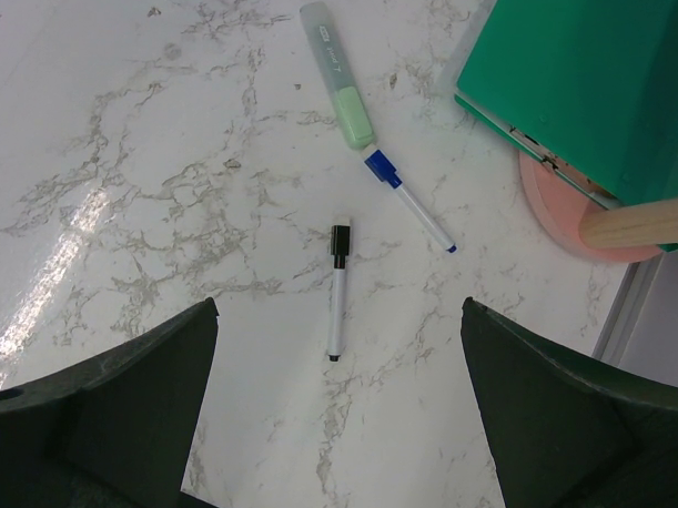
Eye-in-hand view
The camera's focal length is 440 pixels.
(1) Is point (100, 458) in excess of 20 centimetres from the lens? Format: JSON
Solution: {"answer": false}
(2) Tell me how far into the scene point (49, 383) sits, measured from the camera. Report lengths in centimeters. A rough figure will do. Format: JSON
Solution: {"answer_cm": 8}
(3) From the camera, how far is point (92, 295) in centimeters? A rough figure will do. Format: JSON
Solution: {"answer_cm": 31}
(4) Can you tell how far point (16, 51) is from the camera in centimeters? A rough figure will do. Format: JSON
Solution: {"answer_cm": 30}
